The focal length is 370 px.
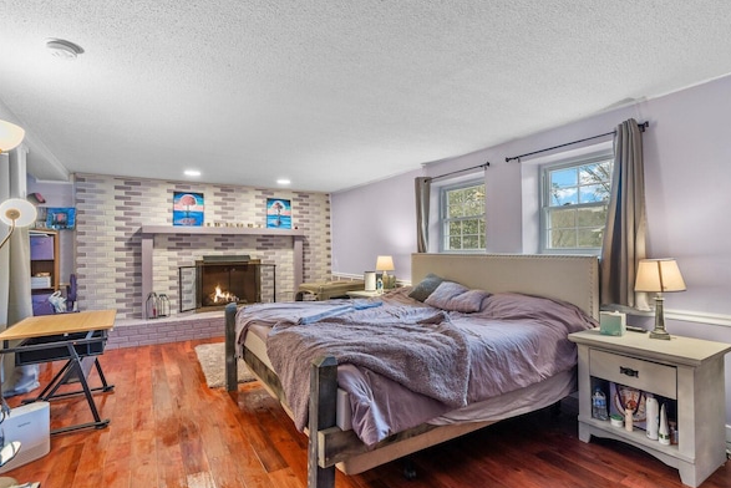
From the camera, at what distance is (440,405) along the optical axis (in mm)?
1822

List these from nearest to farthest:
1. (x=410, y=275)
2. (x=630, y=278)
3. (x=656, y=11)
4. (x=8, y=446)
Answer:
(x=8, y=446)
(x=656, y=11)
(x=630, y=278)
(x=410, y=275)

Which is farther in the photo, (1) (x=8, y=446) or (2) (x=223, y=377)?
(2) (x=223, y=377)

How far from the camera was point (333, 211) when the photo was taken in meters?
6.92

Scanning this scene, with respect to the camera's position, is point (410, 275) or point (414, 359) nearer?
point (414, 359)

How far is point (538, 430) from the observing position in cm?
253

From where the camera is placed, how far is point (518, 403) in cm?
222

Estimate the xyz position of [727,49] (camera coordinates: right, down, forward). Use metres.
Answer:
(1.92, -1.03, 2.02)

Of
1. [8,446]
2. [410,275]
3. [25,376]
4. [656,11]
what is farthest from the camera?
[410,275]

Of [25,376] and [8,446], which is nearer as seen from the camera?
[8,446]

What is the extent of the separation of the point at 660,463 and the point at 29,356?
13.2ft

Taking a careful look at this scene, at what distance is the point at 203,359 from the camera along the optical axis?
4039mm

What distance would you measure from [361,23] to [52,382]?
11.5 ft

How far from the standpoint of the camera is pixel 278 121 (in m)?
3.05

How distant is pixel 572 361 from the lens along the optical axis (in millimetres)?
2475

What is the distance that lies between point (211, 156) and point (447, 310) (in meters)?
3.05

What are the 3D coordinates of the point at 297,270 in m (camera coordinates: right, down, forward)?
(-1.21, 0.47, 6.50)

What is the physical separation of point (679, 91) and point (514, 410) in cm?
234

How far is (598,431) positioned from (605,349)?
1.70 ft

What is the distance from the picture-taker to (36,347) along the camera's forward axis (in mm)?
2390

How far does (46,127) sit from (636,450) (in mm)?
4975

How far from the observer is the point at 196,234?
579 cm

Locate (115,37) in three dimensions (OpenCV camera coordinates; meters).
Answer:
(-1.23, -1.01, 1.82)
